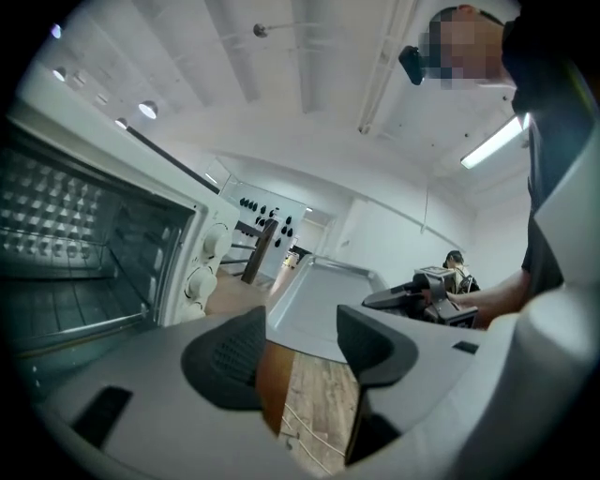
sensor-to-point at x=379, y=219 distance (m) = 2.0
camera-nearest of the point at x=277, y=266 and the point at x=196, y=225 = point at x=196, y=225
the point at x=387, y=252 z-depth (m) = 2.0
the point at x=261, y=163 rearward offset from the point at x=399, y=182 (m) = 0.3
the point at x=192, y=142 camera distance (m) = 2.4
